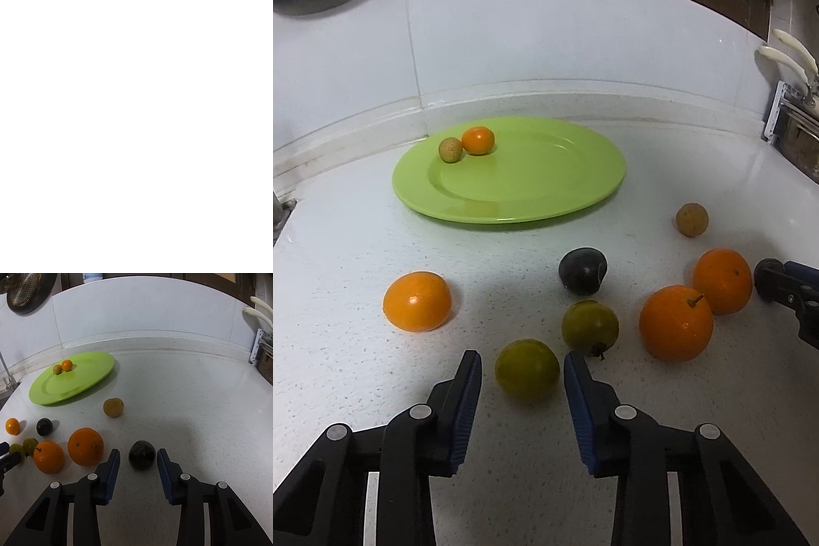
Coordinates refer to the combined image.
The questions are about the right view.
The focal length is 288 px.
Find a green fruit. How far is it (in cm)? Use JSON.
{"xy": [526, 374], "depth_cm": 11.6}
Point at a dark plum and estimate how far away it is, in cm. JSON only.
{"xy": [582, 270], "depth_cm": 15.2}
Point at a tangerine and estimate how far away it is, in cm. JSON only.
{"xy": [417, 300], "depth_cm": 13.6}
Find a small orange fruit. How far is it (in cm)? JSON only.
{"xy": [479, 139], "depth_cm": 26.2}
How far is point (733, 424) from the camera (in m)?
0.108
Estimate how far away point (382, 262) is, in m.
0.190
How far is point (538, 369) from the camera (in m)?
0.116
